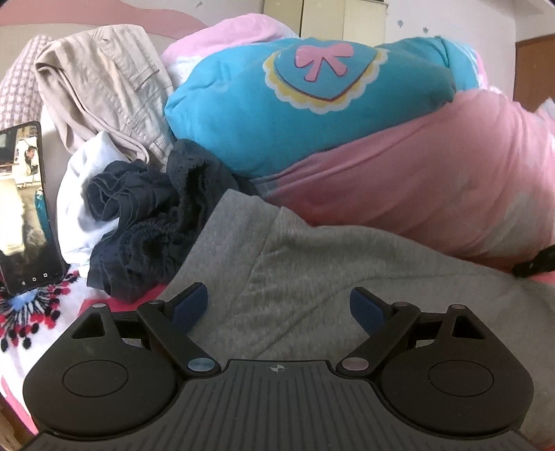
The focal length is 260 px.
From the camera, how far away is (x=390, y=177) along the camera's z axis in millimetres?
229

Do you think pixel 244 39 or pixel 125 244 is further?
pixel 244 39

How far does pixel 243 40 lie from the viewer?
494 mm

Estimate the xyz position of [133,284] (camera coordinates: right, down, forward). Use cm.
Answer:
(-11.3, 4.4, 17.5)

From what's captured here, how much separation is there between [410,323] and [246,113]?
250 mm

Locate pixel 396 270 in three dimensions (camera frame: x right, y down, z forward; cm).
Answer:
(10.8, 3.9, 21.8)

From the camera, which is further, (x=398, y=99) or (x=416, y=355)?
(x=398, y=99)

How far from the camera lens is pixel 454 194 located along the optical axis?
216 millimetres

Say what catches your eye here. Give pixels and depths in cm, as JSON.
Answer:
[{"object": "grey garment", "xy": [312, 263], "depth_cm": 19.4}]

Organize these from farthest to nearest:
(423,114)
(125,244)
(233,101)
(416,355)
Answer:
1. (233,101)
2. (423,114)
3. (125,244)
4. (416,355)

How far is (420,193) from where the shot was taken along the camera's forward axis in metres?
0.225

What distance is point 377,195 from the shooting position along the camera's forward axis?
24.2 cm

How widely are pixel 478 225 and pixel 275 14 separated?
2.321 m

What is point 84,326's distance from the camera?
0.231ft

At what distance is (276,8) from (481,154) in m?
2.305

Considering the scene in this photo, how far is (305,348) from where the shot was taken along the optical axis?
0.142m

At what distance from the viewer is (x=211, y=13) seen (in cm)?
107.8

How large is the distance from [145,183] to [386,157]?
0.214 metres
